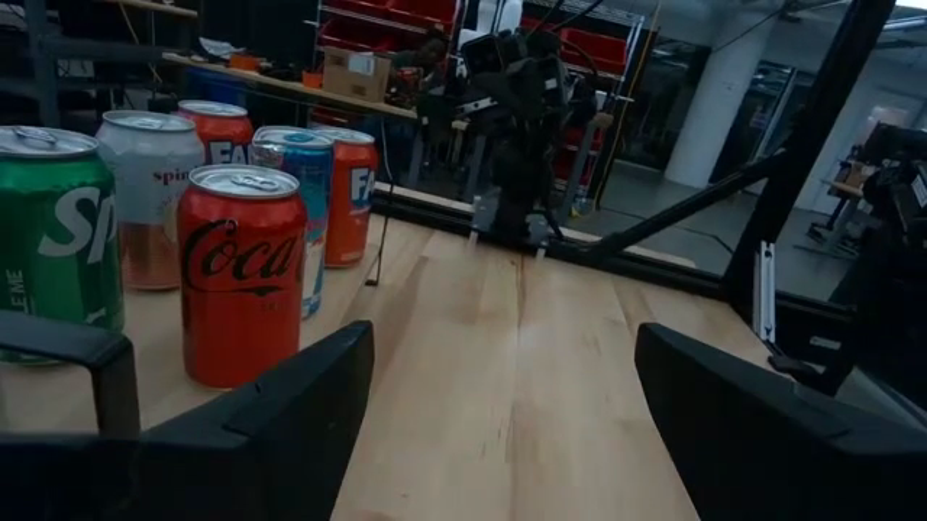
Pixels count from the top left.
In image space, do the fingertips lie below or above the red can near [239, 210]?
Below.
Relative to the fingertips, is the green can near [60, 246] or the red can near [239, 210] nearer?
The red can.
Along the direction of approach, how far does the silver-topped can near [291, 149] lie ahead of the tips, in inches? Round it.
8in.
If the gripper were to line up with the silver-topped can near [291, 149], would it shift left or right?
Left.
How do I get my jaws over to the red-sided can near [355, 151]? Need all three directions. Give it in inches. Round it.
Left by 4in, up by 0in, forward by 12in.
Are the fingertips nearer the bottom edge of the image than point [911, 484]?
No.
